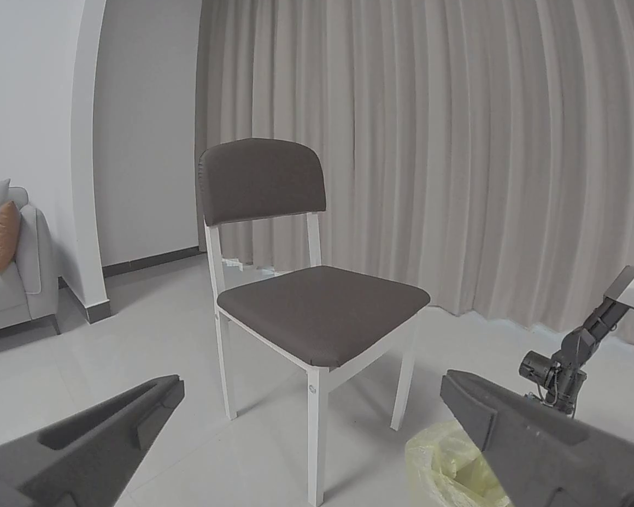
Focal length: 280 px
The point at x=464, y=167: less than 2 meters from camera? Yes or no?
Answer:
yes
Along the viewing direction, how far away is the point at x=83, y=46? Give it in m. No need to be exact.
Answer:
0.9 meters
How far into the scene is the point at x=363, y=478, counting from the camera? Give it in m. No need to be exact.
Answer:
0.6 meters
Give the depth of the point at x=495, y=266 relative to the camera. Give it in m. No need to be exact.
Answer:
1.3 meters
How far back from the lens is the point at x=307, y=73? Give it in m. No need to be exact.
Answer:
1.6 meters
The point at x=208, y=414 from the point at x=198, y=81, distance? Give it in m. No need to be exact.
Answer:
2.6 meters
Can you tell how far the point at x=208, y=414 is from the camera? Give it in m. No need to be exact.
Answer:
0.8 meters
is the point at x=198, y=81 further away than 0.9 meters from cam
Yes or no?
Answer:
yes
